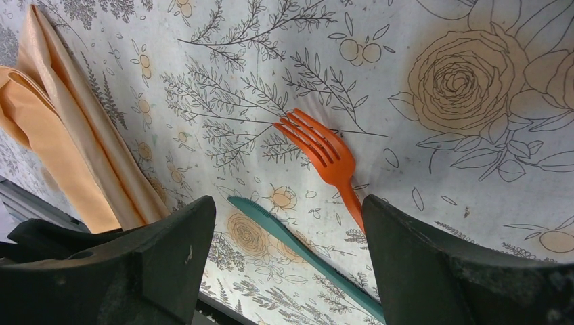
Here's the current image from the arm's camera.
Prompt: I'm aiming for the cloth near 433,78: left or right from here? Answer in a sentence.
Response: To line up with the cloth near 433,78, the gripper must shift right.

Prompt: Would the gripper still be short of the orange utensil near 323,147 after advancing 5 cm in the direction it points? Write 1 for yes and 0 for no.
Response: 0

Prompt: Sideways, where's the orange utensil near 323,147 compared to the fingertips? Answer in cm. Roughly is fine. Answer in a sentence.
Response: The arm's lateral step to align the jaws with the orange utensil near 323,147 is 2 cm to the right.

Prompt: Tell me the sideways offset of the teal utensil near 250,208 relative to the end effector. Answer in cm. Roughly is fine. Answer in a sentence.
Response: The left/right gap between the gripper fingers and the teal utensil near 250,208 measures 3 cm to the left.

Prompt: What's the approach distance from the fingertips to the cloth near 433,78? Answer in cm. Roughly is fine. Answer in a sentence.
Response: Along the gripper's pointing direction, the cloth near 433,78 lies ahead of the fingertips by 2 cm.

